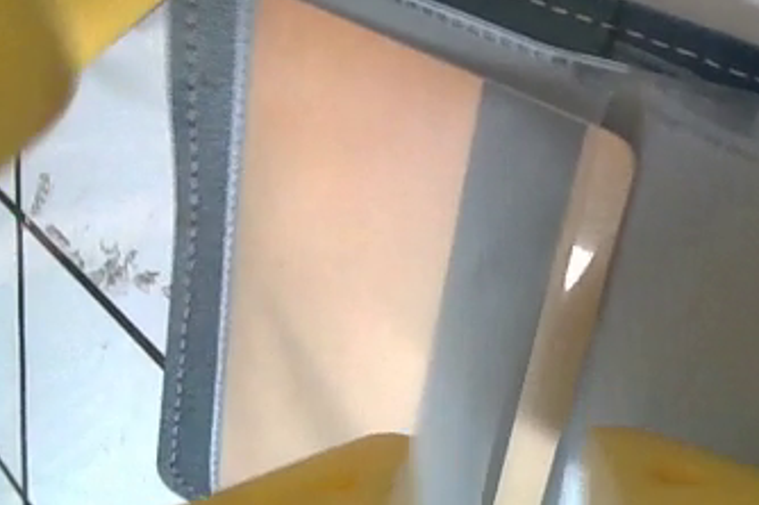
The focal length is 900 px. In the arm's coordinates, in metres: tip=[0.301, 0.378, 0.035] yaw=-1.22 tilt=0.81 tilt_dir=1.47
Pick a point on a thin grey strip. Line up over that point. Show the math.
Thin grey strip: at (494, 342)
Where the gripper would land: (577, 435)
Error right in the picture ≈ -0.011 m
Error up in the picture ≈ 0.008 m
Picture right, in the arm's axes = (cos(yaw), sin(yaw)) = (cos(-1.22), sin(-1.22)) = (0.344, -0.939)
Picture up, in the arm's axes = (-sin(yaw), cos(yaw)) = (0.939, 0.344)
Move = error right × picture right + error up × picture up = -0.011 × (0.344, -0.939) + 0.008 × (0.939, 0.344) = (0.004, 0.013) m
Goal = tip + move = (0.301, 0.378) + (0.004, 0.013) = (0.305, 0.391) m
Distance to move = √(0.004² + 0.013²) = 0.014 m
Lined up already (within 0.02 m)? 0.014 < 0.02, so yes
